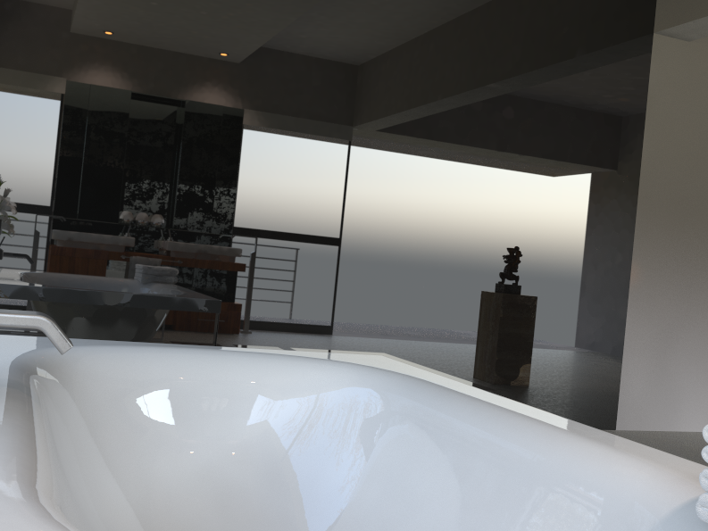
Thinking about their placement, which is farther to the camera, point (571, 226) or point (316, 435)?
point (571, 226)

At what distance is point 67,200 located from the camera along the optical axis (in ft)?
11.2

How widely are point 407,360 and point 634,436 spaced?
1.43 metres

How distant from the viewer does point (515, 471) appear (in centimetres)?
168

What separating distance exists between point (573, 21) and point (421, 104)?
108 centimetres

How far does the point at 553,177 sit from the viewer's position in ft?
14.6

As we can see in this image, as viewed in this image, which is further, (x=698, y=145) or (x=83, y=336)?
(x=698, y=145)

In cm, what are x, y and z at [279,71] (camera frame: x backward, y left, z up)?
(-379, 36, 93)

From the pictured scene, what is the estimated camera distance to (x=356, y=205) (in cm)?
397

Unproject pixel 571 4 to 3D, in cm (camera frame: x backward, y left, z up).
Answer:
(-444, -121, 145)

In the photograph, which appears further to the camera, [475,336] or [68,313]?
[475,336]

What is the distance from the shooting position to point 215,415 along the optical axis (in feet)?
7.60

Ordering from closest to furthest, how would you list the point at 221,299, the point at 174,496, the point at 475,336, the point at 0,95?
1. the point at 174,496
2. the point at 0,95
3. the point at 221,299
4. the point at 475,336

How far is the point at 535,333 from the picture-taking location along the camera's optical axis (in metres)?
4.42

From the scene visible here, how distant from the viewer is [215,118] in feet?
12.0

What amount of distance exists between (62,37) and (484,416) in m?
2.57

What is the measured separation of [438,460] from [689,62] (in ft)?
12.3

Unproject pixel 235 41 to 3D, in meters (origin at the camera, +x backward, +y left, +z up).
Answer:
(-3.69, 0.56, 1.06)

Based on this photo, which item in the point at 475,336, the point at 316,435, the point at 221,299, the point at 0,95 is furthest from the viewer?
the point at 475,336

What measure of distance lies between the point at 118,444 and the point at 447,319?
238 cm

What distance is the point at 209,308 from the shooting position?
370 cm

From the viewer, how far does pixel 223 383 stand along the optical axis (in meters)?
2.34

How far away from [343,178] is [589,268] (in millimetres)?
1581
